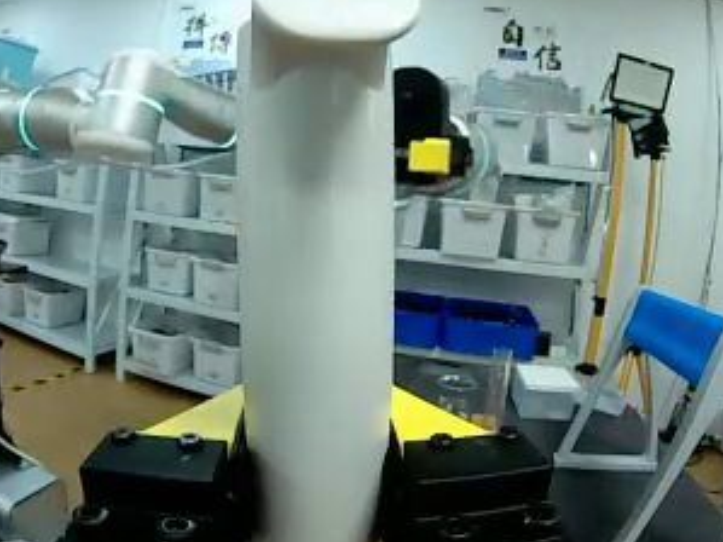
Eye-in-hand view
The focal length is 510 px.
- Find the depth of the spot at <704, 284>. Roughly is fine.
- 2.4 meters.
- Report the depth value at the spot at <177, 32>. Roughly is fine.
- 3.0 meters.
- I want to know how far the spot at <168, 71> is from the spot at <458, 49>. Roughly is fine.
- 2.2 meters.
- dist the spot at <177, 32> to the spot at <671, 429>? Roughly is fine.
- 3.9 meters.
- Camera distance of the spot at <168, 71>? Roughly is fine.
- 0.8 meters.
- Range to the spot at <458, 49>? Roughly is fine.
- 2.6 meters.
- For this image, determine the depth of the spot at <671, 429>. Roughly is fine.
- 2.5 meters.
